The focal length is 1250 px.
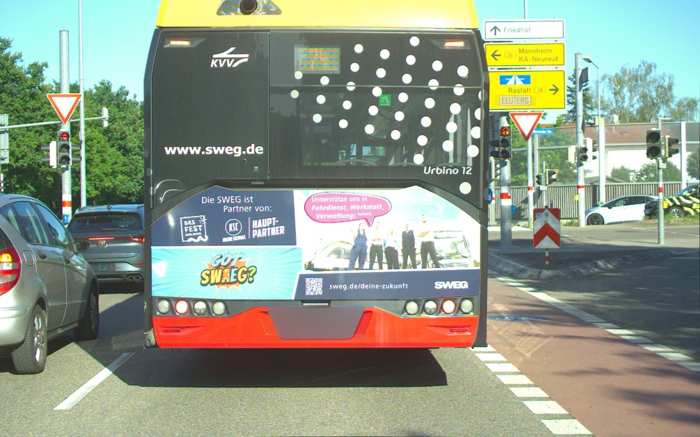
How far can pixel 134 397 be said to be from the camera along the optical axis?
31.5ft

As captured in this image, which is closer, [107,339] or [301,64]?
[301,64]

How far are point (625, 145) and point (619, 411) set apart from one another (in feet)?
190

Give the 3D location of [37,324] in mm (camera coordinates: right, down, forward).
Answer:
(-2620, 927, 10539)

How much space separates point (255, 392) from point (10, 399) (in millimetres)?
1907

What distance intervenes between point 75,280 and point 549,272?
497 inches

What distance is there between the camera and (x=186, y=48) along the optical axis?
911cm

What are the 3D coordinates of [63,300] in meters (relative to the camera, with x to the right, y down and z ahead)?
(-2.58, 0.78, 11.32)

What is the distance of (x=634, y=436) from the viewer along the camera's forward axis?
8.04 metres

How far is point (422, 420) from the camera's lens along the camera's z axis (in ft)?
28.4

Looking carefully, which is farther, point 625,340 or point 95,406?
point 625,340

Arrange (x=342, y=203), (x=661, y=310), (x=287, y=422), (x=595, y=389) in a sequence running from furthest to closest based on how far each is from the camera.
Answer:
(x=661, y=310), (x=595, y=389), (x=342, y=203), (x=287, y=422)

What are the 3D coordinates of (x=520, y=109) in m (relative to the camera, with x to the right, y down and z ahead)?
(4.25, -2.55, 30.64)

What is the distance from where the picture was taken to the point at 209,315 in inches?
359

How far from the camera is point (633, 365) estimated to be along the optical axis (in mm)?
11455

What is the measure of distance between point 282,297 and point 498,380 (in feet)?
7.94

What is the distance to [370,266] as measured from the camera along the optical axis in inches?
356

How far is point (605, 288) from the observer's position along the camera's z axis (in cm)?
2047

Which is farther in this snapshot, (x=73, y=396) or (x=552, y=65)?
(x=552, y=65)

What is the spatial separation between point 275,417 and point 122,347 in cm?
447

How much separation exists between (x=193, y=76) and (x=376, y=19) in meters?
1.40

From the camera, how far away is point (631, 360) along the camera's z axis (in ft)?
38.4

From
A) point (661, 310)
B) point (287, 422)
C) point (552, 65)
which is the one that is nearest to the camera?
point (287, 422)
